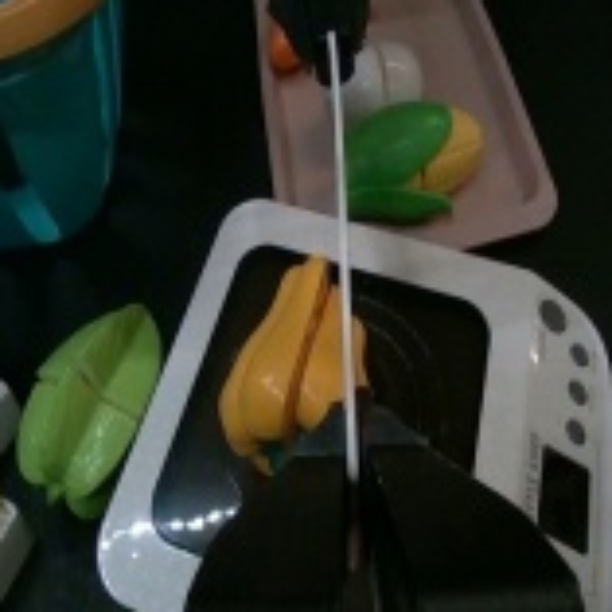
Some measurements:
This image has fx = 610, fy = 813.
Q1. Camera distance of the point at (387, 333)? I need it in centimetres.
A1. 23.4 cm

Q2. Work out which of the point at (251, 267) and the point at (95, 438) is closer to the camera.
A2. the point at (95, 438)

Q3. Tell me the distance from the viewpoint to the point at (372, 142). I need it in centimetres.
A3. 28.9 cm

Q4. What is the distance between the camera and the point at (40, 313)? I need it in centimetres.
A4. 27.9 cm

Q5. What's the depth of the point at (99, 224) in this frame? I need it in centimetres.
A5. 30.3 cm

